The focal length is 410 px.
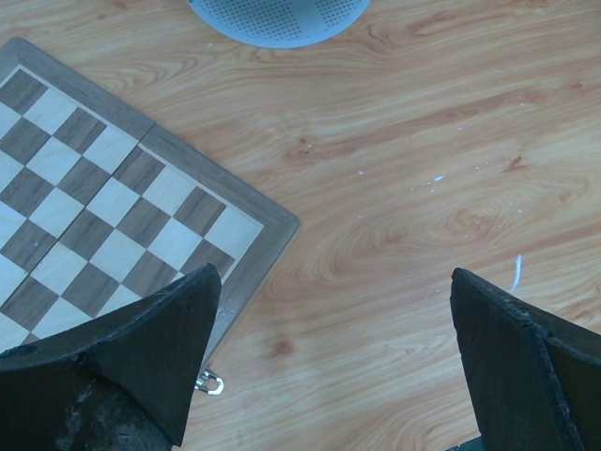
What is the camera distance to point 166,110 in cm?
36.9

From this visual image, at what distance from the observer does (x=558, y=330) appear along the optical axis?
0.283 feet

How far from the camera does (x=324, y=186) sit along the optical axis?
353 mm

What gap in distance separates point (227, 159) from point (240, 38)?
4.65 inches

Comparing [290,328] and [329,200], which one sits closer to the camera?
[290,328]

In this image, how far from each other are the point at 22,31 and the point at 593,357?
0.482m

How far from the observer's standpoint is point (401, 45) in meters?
0.383

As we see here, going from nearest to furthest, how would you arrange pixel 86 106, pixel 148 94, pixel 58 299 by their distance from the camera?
pixel 58 299 < pixel 86 106 < pixel 148 94

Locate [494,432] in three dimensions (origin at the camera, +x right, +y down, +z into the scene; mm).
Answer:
(52, 56, 104)

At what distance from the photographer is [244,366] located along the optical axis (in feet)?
1.055

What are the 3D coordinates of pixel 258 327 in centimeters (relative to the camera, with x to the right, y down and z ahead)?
(-3.3, 8.1, 32.8)

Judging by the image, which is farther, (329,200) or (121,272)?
(329,200)

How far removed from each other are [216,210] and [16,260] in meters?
0.149

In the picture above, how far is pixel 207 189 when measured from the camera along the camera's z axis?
32.7cm

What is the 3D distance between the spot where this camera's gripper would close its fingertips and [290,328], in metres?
0.191

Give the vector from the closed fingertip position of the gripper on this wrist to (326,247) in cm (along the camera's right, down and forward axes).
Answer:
(1.0, 0.0, 19.3)

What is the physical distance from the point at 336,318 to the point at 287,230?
82 millimetres

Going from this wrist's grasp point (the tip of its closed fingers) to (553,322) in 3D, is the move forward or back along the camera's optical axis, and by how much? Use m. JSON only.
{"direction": "back", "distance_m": 0.058}

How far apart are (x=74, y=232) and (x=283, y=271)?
0.524 feet

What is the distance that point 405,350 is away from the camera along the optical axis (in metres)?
0.322

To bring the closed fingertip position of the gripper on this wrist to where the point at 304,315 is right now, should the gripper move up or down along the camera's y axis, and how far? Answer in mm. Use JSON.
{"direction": "down", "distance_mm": 54}

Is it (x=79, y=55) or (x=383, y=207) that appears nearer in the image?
(x=383, y=207)

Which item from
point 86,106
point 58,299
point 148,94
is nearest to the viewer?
point 58,299

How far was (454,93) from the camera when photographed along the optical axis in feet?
1.219

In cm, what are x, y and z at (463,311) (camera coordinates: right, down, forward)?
(5.4, 2.9, 13.0)

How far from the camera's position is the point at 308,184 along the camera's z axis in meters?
0.353

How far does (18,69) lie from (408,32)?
13.44 inches
